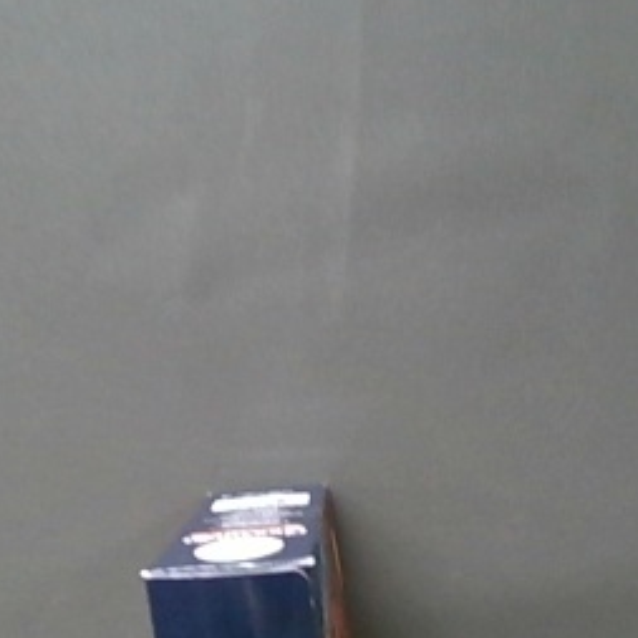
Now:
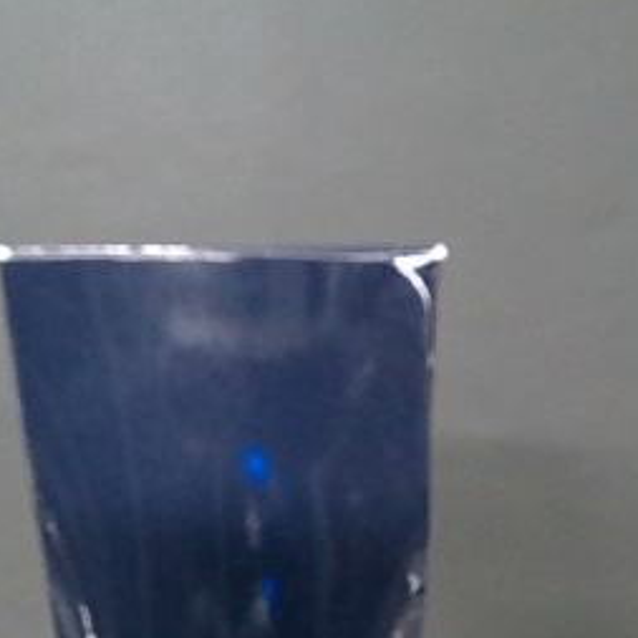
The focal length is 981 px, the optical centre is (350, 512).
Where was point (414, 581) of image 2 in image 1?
moved
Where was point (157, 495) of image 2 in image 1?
moved
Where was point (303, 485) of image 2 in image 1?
moved
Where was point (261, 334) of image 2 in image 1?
moved
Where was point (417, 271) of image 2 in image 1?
moved
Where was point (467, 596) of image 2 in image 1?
out of view
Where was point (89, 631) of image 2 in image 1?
moved
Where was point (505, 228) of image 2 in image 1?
out of view
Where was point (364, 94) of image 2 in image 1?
out of view
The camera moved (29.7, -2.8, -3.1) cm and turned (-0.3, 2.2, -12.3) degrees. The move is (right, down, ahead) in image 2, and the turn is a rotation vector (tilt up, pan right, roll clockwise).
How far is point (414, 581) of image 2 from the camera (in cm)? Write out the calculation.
In image 1: it moved, so can't triangulate
Depth ≈ 9.9 cm
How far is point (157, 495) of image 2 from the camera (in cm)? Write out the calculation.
In image 1: it moved, so can't triangulate
Depth ≈ 9.4 cm
